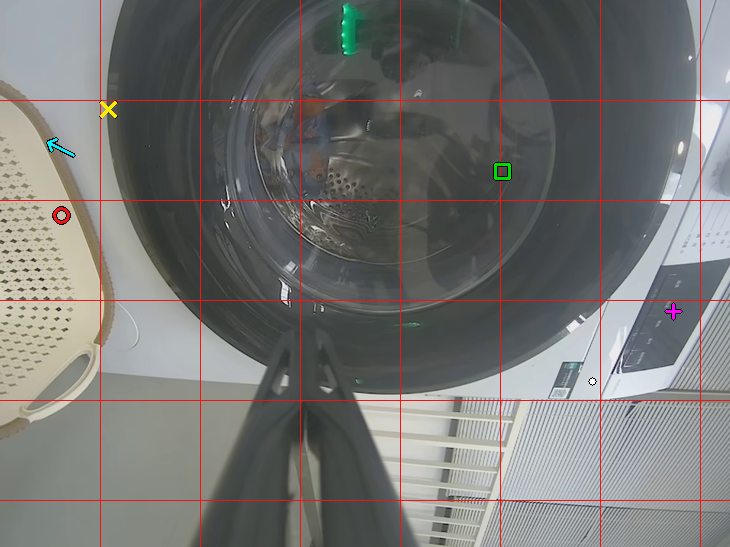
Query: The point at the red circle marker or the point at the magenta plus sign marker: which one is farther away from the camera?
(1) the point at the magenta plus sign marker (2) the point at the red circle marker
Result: (1) the point at the magenta plus sign marker
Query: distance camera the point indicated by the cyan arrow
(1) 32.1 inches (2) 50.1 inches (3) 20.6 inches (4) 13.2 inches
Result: (4) 13.2 inches
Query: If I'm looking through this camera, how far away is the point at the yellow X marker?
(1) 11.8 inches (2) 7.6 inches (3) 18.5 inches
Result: (1) 11.8 inches
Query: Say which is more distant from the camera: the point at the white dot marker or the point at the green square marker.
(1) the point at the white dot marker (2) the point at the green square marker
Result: (1) the point at the white dot marker
